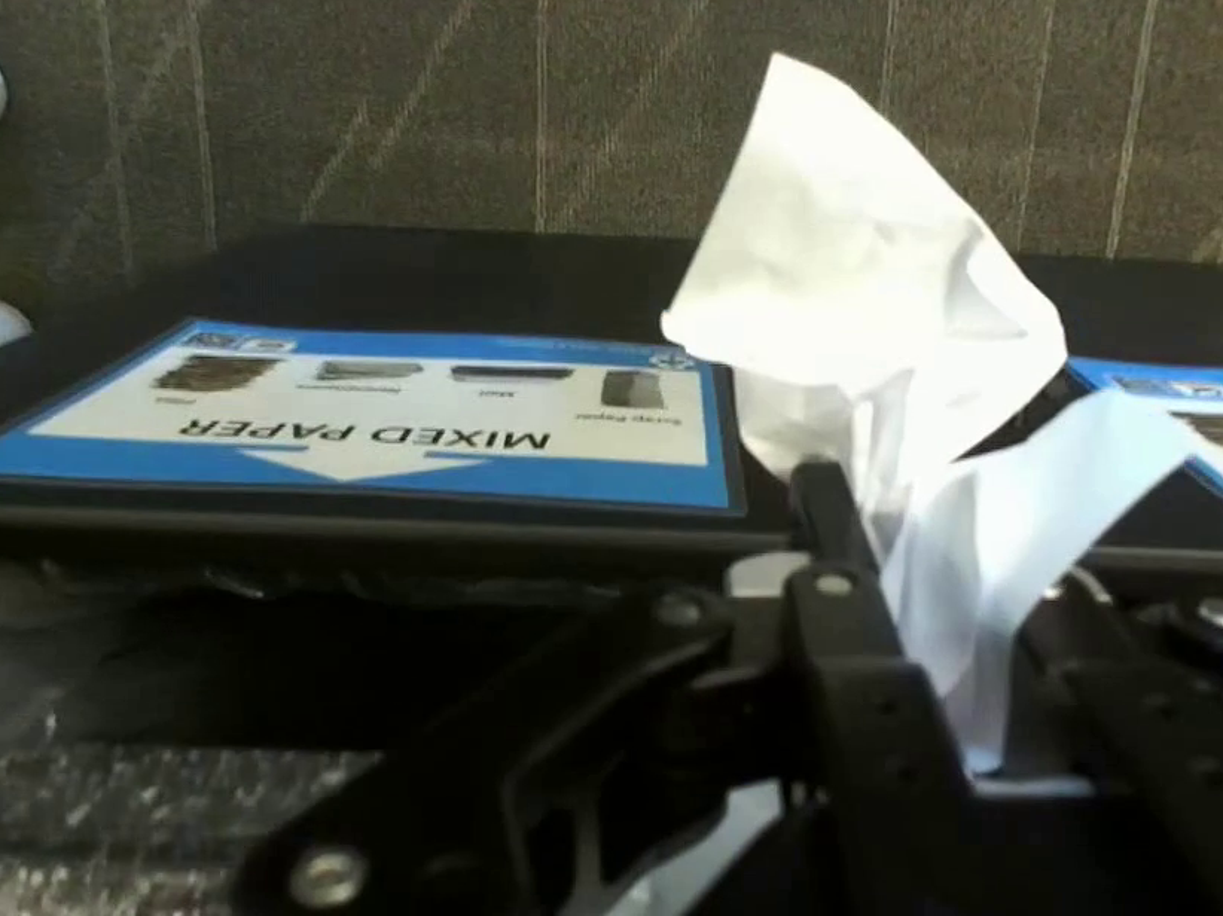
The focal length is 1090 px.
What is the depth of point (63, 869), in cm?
19.7
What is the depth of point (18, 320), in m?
1.03
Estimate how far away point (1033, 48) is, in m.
0.96
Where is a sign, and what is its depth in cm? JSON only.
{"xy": [278, 408], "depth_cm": 46.8}
